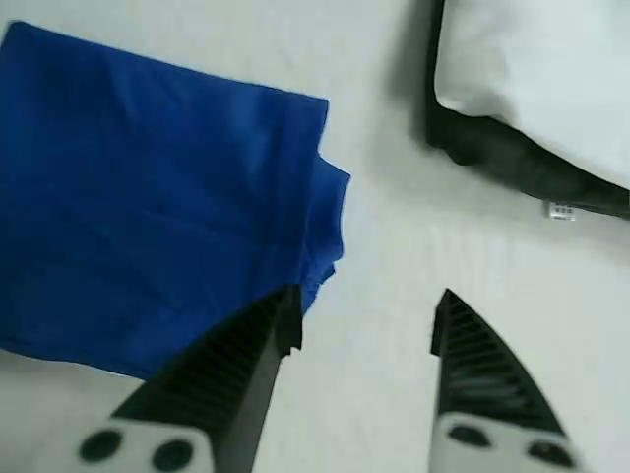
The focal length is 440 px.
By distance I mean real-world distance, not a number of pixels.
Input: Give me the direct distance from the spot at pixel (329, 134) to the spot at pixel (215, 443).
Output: Just about 17.8 centimetres.
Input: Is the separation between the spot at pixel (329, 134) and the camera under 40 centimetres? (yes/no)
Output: yes
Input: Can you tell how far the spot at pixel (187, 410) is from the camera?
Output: 8.3 centimetres.
